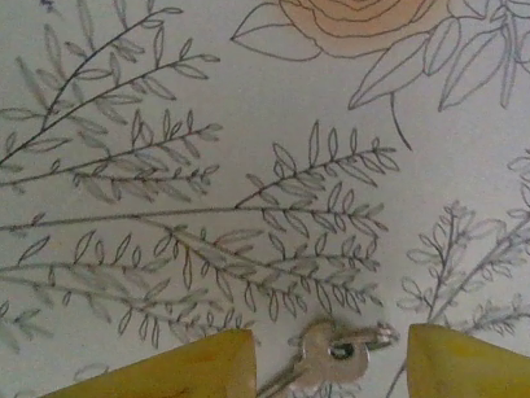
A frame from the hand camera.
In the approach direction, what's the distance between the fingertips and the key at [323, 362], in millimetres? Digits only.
12
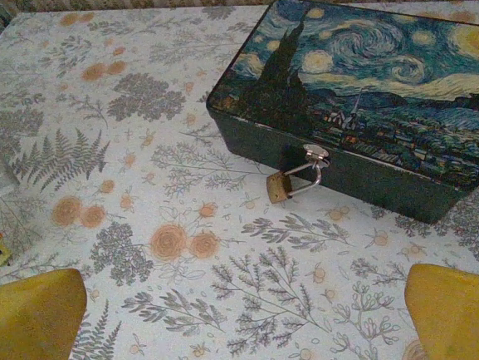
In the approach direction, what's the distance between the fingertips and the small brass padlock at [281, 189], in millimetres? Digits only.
216
